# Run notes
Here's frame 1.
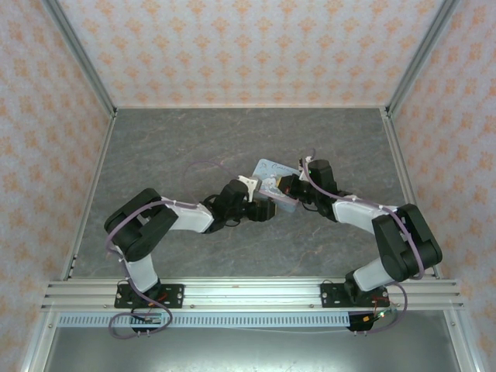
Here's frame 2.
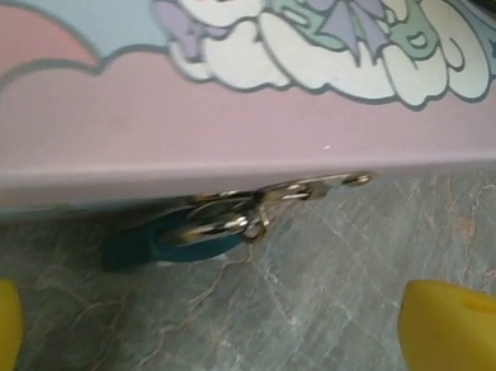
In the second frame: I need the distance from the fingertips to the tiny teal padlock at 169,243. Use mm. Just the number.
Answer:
13
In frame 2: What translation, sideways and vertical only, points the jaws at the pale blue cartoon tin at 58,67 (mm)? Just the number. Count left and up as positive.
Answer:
(15, 56)
